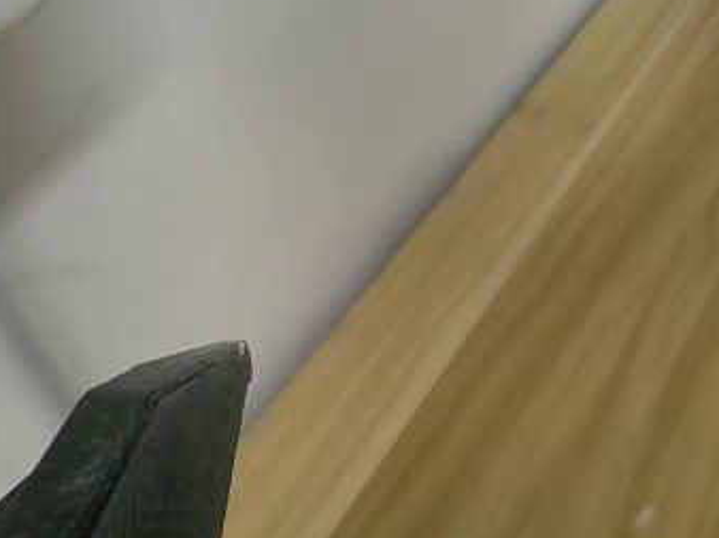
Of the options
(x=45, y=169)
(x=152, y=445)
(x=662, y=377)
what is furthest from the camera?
(x=662, y=377)

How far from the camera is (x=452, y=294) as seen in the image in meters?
0.35

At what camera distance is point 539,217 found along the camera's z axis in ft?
1.22

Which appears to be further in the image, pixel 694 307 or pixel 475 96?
pixel 475 96

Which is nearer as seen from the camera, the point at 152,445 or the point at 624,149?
the point at 152,445

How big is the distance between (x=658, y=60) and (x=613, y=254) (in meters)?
0.16

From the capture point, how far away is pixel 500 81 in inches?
17.23

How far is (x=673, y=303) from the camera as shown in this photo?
0.32 meters

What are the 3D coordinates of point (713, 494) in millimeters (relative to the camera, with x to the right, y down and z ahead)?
(112, 71, 255)

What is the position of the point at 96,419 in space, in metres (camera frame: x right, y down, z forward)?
(-0.023, 0.013, 0.077)

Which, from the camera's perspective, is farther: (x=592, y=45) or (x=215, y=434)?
(x=592, y=45)

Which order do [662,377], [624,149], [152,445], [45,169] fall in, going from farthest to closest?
[624,149], [662,377], [45,169], [152,445]

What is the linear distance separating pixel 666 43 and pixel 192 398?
43.4 cm

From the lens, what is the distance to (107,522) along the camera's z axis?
0.07m

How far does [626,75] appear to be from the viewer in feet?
1.44

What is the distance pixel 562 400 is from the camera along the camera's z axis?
0.972ft

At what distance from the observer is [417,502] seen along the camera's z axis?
0.28 metres

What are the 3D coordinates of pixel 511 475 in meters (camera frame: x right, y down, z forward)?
(0.051, 0.069, 0.279)

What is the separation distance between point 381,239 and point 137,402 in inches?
11.97

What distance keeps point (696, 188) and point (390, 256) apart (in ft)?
0.46

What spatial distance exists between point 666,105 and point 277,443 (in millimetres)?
254

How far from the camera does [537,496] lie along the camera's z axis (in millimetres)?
271

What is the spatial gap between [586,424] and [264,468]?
0.12 metres
